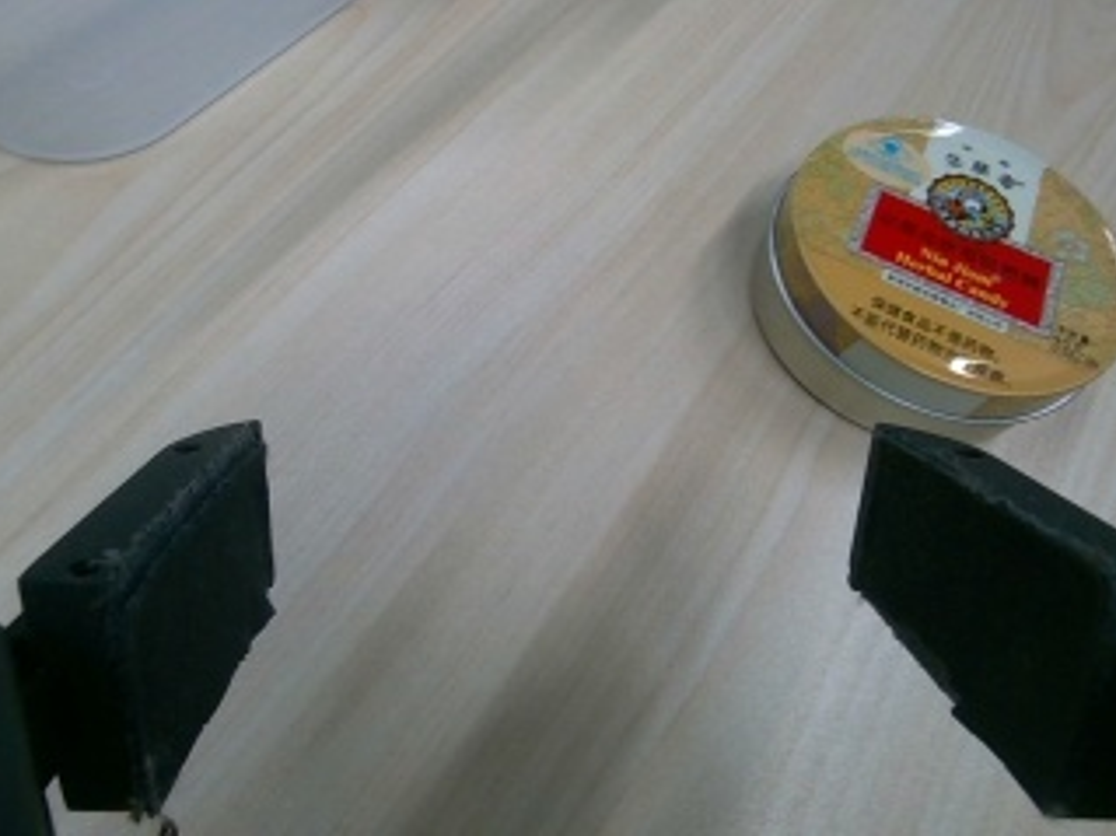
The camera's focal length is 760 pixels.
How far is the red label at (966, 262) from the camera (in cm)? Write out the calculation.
True size ≈ 3.7 cm
Edge pixels: (867, 219), (1047, 297)
Apparent size = sqrt((1047 - 867)^2 + (297 - 219)^2) = 196 px
Distance = focal length * true size / apparent size = 760 * 3.7 / 196 = 14.3 cm
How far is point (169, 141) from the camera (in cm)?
17.7
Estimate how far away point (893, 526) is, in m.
0.088
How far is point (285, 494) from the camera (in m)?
0.142
